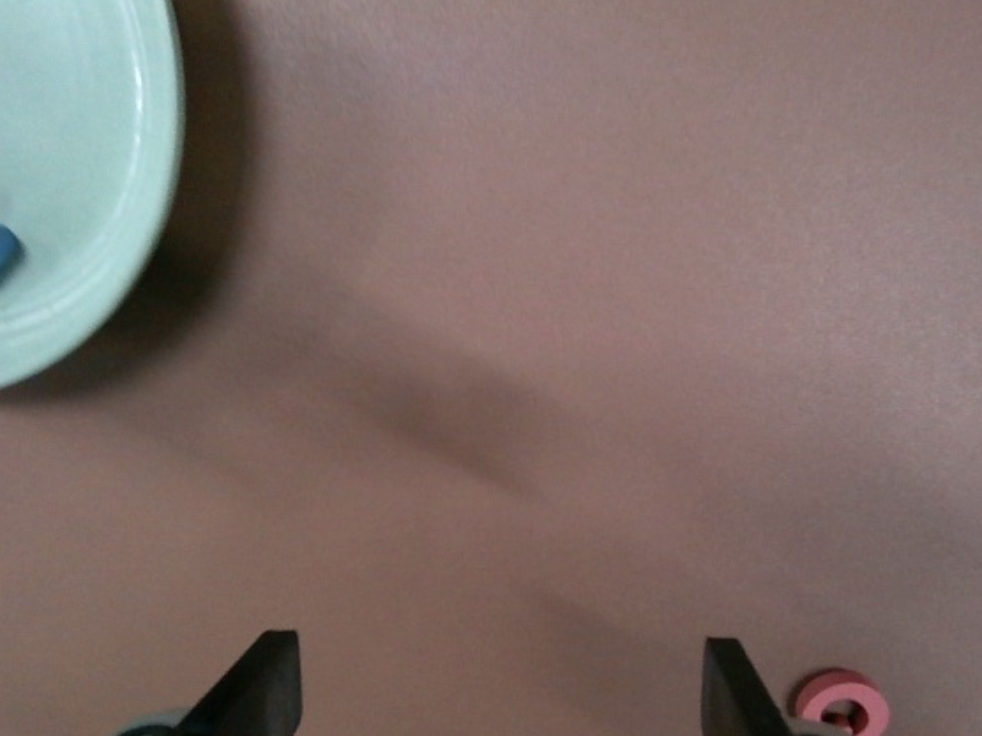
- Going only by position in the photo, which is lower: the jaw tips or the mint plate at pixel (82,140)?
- The jaw tips
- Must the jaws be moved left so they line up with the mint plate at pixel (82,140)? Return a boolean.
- True
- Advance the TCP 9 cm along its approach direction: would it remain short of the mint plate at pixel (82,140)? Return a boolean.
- False
